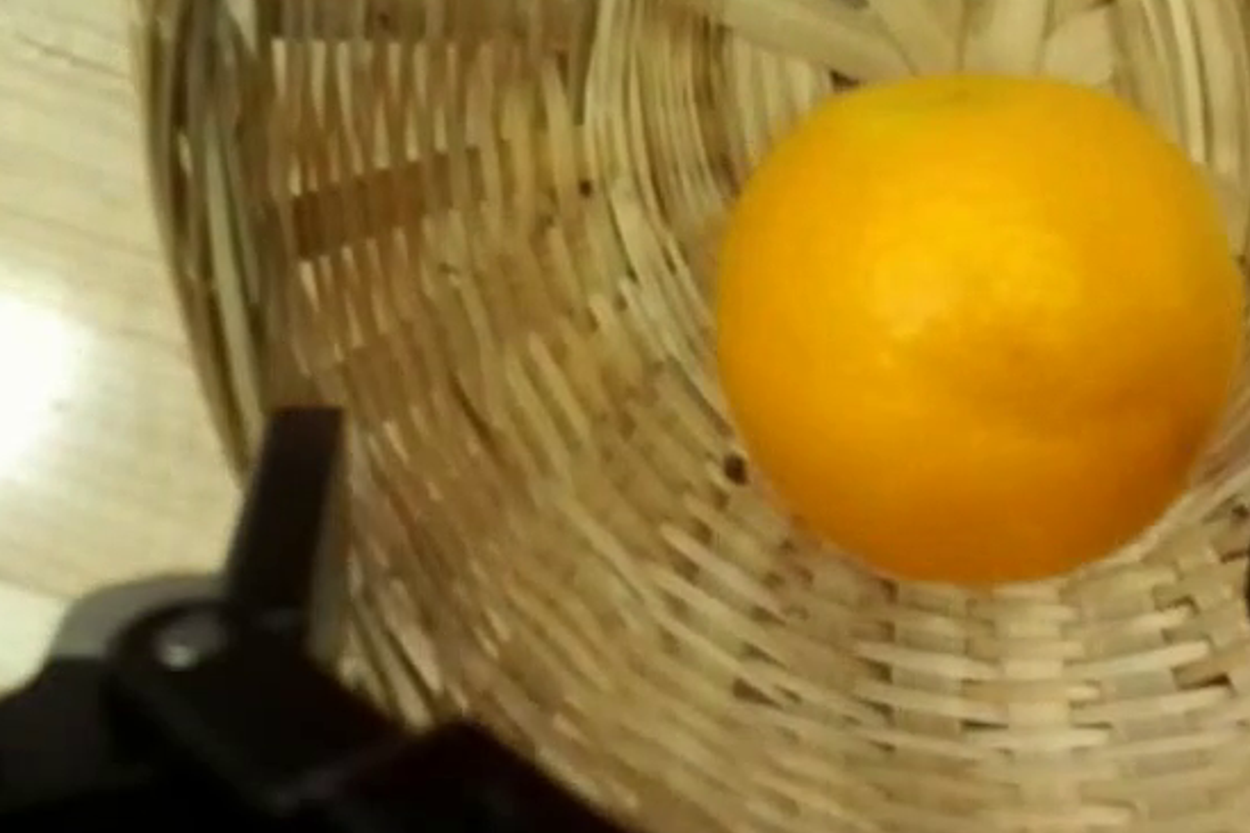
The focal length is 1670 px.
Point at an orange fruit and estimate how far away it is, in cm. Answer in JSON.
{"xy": [980, 335], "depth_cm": 16.1}
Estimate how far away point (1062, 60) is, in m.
0.21
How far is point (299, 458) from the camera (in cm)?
14.1
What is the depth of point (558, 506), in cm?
20.9
